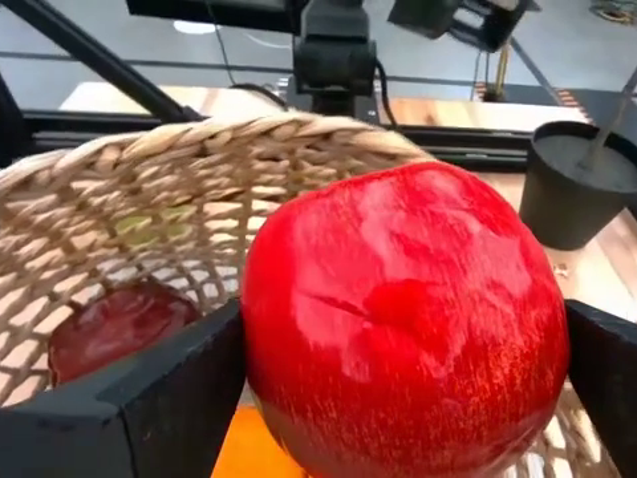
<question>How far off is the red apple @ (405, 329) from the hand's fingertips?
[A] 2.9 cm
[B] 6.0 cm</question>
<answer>[A]</answer>
